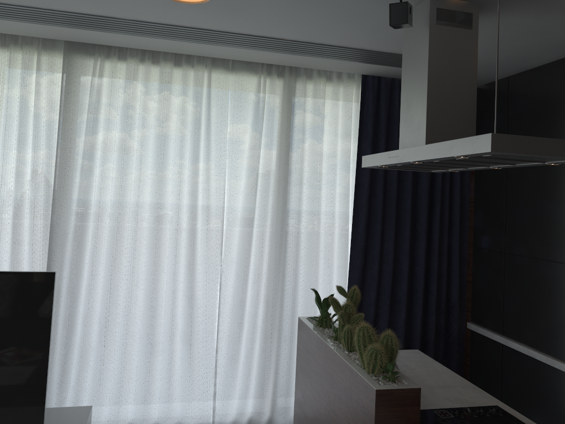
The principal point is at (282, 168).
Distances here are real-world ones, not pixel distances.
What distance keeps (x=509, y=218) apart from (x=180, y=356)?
242 centimetres

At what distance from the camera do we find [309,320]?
2644mm

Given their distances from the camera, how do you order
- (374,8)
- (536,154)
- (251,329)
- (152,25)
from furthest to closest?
(251,329) → (152,25) → (374,8) → (536,154)

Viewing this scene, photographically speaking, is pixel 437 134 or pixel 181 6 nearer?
pixel 437 134

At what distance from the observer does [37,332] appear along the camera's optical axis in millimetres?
1867

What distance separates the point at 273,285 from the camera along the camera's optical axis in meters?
3.41

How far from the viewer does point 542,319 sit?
2.98 m

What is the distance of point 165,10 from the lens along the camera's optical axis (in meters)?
2.50

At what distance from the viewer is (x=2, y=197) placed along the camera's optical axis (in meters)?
3.07

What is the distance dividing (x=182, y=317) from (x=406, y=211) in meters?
1.77

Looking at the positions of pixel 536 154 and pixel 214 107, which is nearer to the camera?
pixel 536 154

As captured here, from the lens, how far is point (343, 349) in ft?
7.11

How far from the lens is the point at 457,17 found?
228cm

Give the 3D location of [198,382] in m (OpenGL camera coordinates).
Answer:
(-0.57, -1.45, -3.29)

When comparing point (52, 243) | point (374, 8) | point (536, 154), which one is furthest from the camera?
point (52, 243)

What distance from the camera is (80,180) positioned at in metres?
3.15

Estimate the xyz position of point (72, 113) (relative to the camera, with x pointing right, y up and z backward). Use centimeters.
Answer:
(-137, 36, -317)

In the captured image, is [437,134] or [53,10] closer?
[437,134]

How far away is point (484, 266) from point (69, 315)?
9.38 feet

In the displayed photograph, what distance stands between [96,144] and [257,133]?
3.54 feet

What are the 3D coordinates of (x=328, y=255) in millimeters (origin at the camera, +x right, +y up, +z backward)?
(334, -630, -3538)

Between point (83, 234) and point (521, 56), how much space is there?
296 centimetres

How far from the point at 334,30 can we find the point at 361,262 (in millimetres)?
1690
